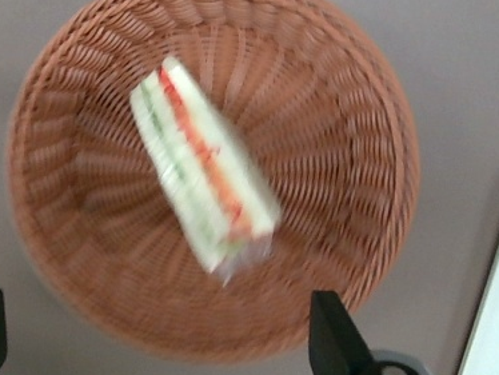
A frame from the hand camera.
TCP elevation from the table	26 centimeters
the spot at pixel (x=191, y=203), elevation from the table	11 centimeters
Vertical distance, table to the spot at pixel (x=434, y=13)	0 centimeters
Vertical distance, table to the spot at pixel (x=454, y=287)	0 centimeters
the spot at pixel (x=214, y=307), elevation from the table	2 centimeters
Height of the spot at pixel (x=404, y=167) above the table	6 centimeters
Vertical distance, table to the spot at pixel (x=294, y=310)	4 centimeters
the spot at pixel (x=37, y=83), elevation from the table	6 centimeters
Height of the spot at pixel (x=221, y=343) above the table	5 centimeters
